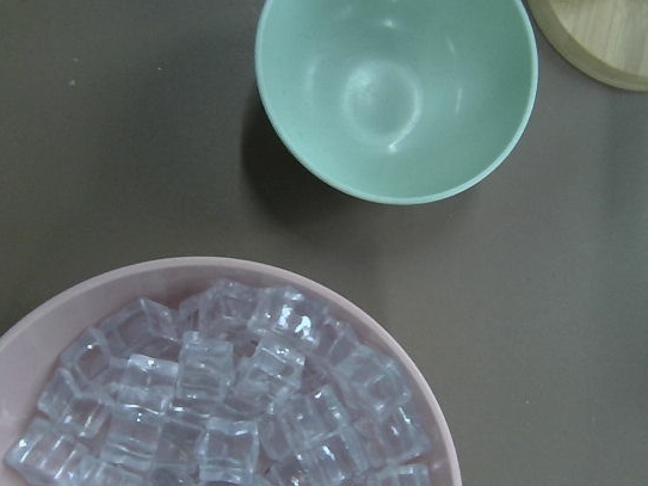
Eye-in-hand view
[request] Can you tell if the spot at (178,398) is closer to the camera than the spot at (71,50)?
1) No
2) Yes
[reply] 2
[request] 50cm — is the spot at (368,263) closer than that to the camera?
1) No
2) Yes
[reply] 2
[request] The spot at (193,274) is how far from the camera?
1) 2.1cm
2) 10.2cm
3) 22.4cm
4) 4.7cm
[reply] 3
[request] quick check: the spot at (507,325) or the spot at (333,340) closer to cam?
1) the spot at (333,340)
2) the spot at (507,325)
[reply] 1
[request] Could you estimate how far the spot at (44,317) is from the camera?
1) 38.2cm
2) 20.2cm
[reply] 2
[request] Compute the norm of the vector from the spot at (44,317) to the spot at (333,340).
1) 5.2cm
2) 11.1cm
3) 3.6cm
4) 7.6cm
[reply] 2
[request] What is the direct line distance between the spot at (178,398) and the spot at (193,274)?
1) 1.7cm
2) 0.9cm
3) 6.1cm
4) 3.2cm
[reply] 3
